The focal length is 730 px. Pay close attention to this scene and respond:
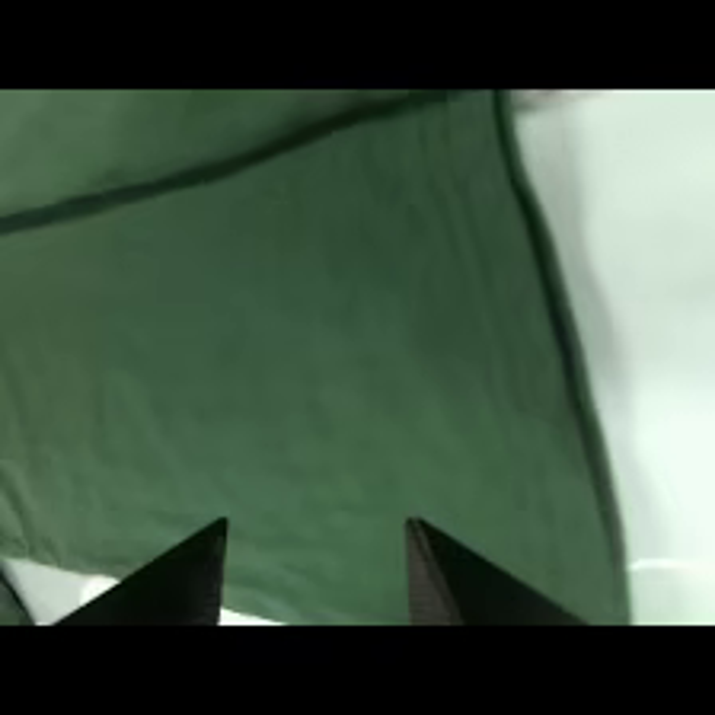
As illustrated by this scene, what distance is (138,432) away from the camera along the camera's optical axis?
33.3 centimetres

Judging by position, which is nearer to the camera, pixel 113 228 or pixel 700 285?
pixel 700 285

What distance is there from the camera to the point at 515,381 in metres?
0.197

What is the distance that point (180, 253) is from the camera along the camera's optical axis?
267 mm

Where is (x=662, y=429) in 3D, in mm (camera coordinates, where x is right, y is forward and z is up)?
(85, 177, -8)

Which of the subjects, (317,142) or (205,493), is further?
(205,493)

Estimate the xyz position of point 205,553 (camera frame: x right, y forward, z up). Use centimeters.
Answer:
(-2.4, 16.7, -3.6)

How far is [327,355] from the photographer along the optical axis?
239 millimetres

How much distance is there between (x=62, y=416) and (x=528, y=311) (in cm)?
26.5

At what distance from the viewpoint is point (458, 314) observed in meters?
0.201

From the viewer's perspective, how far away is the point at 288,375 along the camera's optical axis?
25.4 cm

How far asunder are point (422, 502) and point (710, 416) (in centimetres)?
9.2

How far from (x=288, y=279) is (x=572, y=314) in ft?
0.305

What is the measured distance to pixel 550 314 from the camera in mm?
184

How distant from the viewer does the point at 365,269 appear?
21.5cm

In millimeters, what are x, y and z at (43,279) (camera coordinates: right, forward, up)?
(-123, 336, 54)

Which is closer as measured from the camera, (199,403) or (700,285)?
(700,285)

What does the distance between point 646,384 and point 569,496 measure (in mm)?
40

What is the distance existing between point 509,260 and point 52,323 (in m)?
0.235

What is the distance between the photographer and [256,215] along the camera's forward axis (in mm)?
235

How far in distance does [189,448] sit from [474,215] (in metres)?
0.170
